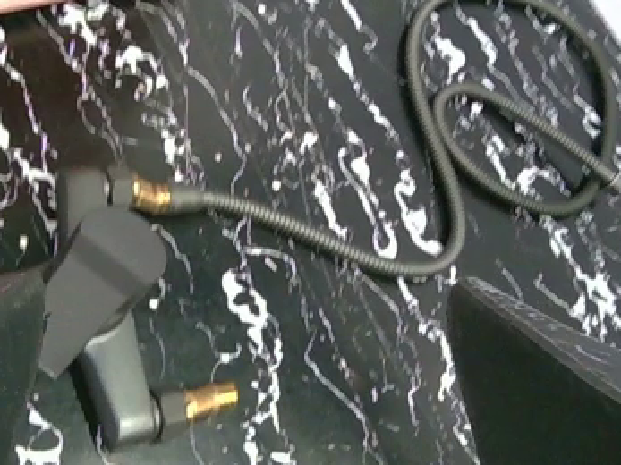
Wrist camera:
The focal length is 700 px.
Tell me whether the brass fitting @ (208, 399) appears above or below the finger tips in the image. Below.
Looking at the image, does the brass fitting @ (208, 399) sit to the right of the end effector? No.
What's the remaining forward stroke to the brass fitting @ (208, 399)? 9 centimetres.
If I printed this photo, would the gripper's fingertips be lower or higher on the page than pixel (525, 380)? Higher.
